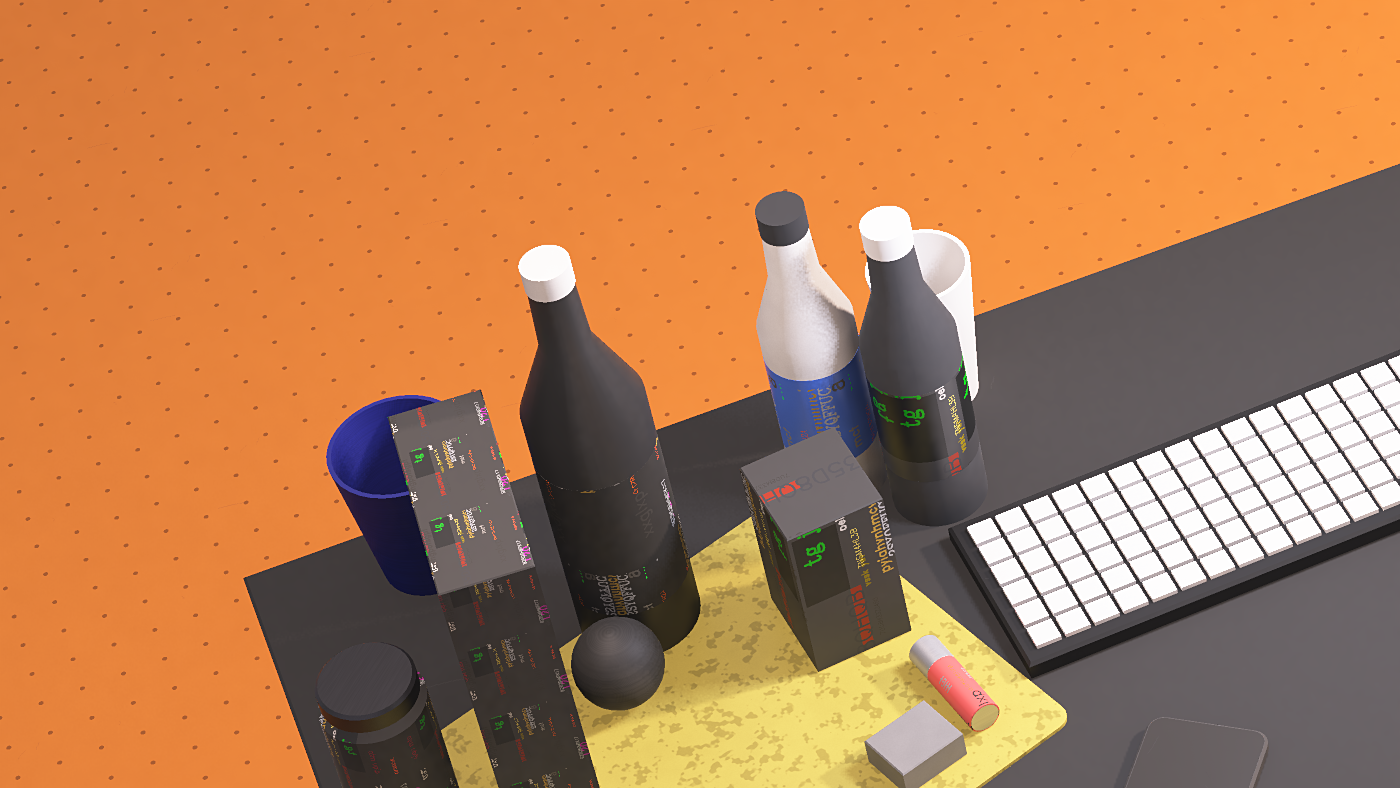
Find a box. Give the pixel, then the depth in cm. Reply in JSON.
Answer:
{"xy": [491, 595], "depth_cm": 289.1}

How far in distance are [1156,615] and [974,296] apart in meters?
1.144

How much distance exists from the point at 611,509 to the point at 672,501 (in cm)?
5.8

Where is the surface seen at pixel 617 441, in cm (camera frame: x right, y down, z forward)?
(-4.8, 2.8, 298.6)

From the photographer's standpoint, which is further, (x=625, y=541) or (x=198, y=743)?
(x=198, y=743)

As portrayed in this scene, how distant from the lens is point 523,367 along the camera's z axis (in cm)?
420.6

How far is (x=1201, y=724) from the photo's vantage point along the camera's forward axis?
9.799 feet

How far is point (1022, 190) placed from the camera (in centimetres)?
425.0

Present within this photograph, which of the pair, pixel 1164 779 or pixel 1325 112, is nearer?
pixel 1164 779

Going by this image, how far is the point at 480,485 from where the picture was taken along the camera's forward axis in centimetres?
293.6

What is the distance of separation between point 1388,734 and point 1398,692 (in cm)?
3.3

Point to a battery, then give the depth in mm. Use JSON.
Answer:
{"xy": [954, 683], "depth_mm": 3023}

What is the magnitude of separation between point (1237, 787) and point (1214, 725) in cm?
5.0

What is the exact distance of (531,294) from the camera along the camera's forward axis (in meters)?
2.930

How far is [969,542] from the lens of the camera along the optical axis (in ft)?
10.219

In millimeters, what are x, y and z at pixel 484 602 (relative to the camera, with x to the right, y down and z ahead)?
(-122, 118, 2893)

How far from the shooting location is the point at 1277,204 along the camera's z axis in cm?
418.4

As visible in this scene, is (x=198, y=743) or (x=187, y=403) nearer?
(x=198, y=743)

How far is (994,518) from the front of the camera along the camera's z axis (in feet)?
10.253
